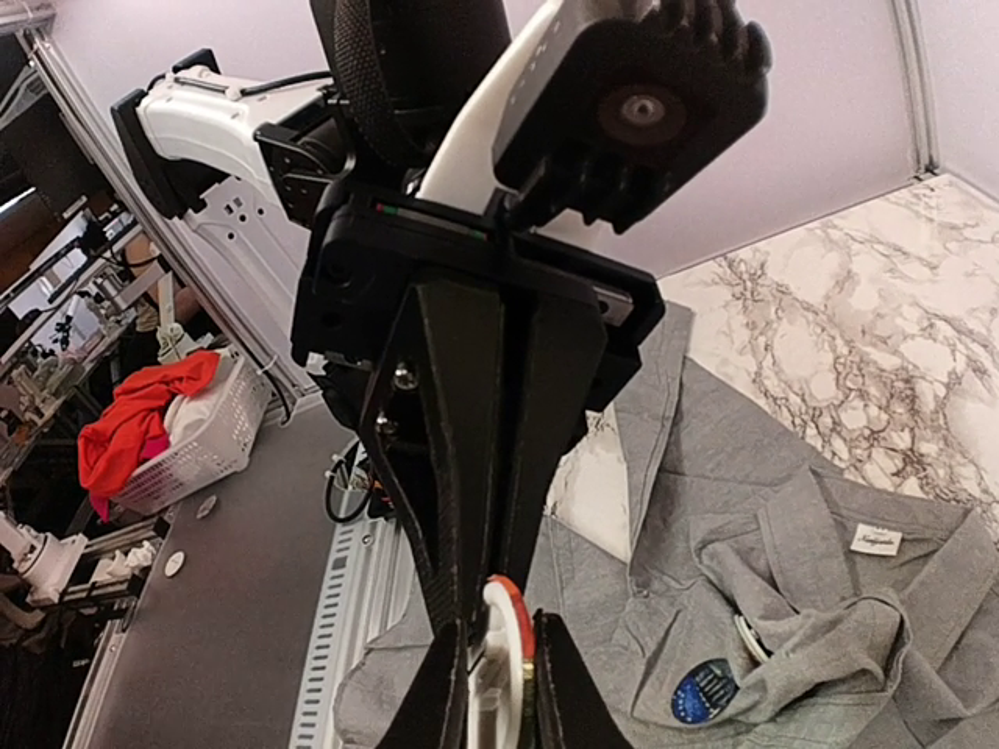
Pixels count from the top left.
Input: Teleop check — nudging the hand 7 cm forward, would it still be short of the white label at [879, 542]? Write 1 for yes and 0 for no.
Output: 1
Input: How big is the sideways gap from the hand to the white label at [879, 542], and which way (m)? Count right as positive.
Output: +0.251
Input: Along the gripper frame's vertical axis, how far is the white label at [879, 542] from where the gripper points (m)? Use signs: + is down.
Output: +0.129
